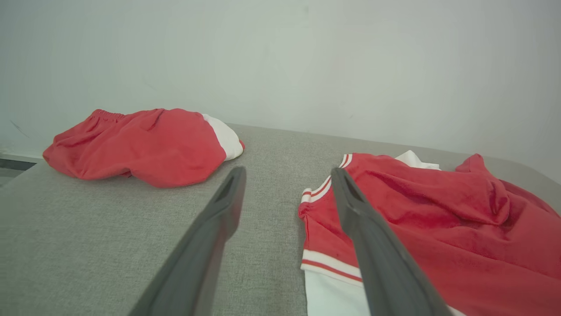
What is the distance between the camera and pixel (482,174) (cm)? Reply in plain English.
Pixel (482,174) has a depth from the camera of 27.6 cm.

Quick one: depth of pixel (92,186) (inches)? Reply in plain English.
The range from the camera to pixel (92,186) is 9.8 in.

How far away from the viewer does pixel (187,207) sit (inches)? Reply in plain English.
The range from the camera to pixel (187,207) is 9.3 in.

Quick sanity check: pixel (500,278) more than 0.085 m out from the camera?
yep

